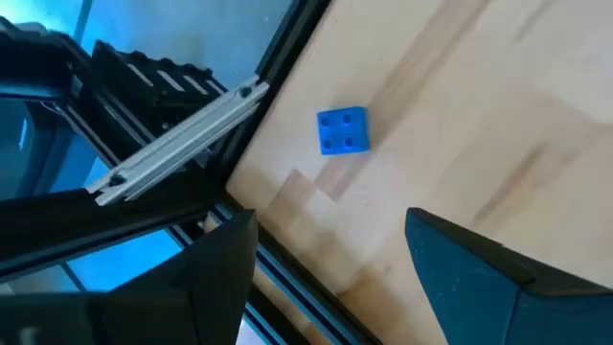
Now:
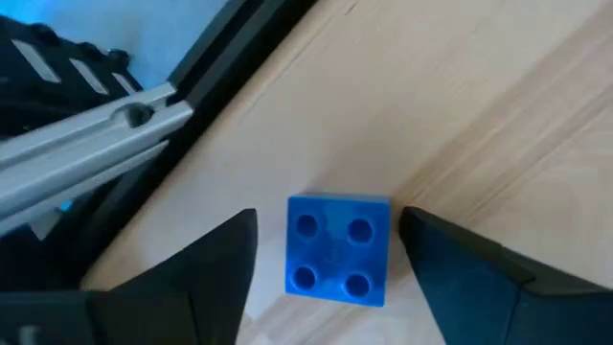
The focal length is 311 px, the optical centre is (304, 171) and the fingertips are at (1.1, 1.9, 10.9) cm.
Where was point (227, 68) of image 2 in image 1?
[284, 60]
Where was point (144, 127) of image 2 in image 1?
[248, 97]
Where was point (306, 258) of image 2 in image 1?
[327, 135]
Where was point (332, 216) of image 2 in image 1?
[336, 115]
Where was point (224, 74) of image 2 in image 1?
[283, 61]
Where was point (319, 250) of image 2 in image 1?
[332, 131]
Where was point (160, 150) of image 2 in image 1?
[256, 108]
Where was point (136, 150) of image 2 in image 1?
[245, 110]
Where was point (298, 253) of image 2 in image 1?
[323, 134]
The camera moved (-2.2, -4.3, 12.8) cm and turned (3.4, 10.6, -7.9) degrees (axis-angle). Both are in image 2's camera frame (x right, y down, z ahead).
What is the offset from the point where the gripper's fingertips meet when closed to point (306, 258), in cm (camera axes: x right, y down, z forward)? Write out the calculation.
In image 1: (327, 135)
Lens distortion: small
Corrected for the turn = (327, 135) rotated by (-3.4, -10.6, 7.9) degrees = (273, 153)
Disparity in y = 153 - 258 = -105 px
Pixels from centre = 153 - 171 = -18 px
Depth = (focal length × move down - pixels from centre × move ahead) / disparity = (311 × (-4.3) - (-18) × 12.8) / (-105) = (-1337.3 - (-230.4)) / (-105) = -1106.9 / (-105) = 10.5 cm
Right of the camera = (x - centre x) × depth / focal length = (306 - 304) × 10.5 / 311 = 0.1 cm
Down from the camera = (y - centre y) × depth / focal length = (258 - 171) × 10.5 / 311 = 2.9 cm
From the fingertips = (right, down, depth) - fingertips = (0.1, 2.9, 10.5) - (1.1, 1.9, 10.9) = (-1.0, 1.0, -0.4) cm
Would the fingertips close on that exact spot? yes
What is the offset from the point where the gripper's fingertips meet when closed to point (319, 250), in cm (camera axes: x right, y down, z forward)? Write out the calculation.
In image 1: (332, 131)
Lens distortion: small
Corrected for the turn = (332, 131) rotated by (-3.4, -10.6, 7.9) degrees = (278, 150)
Disparity in y = 150 - 250 = -100 px
Pixels from centre = 150 - 171 = -21 px
Depth = (focal length × move down - pixels from centre × move ahead) / disparity = (311 × (-4.3) - (-21) × 12.8) / (-100) = (-1337.3 - (-268.8)) / (-100) = -1068.5 / (-100) = 10.7 cm
Right of the camera = (x - centre x) × depth / focal length = (319 - 304) × 10.7 / 311 = 0.5 cm
Down from the camera = (y - centre y) × depth / focal length = (250 - 171) × 10.7 / 311 = 2.7 cm
From the fingertips = (right, down, depth) - fingertips = (0.5, 2.7, 10.7) - (1.1, 1.9, 10.9) = (-0.6, 0.8, -0.2) cm
Would the fingertips close on that exact spot? yes
